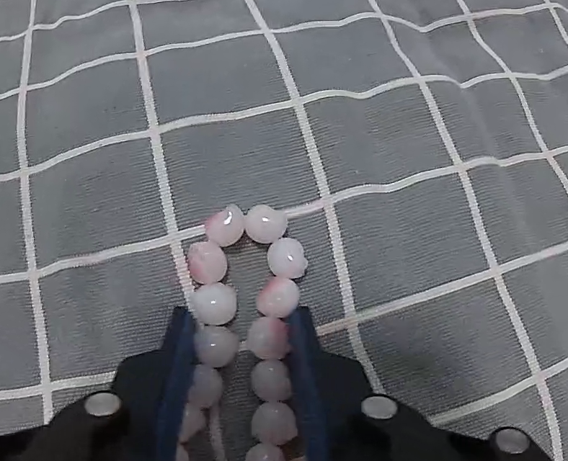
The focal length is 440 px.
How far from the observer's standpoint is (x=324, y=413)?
0.080 metres

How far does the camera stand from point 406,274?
12.8cm

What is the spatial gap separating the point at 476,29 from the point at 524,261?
4.22 inches

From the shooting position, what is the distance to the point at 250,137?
14.2 centimetres

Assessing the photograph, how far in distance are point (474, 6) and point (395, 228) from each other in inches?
4.91

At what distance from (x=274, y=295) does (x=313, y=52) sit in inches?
3.65

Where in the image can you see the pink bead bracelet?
[241,363]

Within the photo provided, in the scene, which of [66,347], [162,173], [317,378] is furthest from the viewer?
[162,173]

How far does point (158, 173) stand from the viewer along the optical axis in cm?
13.5

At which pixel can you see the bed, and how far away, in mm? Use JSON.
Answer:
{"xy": [450, 147], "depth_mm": 146}

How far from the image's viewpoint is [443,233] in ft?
0.438

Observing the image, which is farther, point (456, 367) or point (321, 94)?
point (321, 94)

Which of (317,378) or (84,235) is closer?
(317,378)

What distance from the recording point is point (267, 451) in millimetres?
104

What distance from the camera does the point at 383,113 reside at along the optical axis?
149 millimetres

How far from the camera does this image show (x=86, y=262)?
0.408 ft

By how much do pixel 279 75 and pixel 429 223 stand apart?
7.3 cm

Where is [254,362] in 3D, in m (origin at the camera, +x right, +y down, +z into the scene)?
(-0.008, 0.036, 0.117)

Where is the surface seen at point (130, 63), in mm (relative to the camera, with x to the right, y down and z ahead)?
(-57, -62, 150)
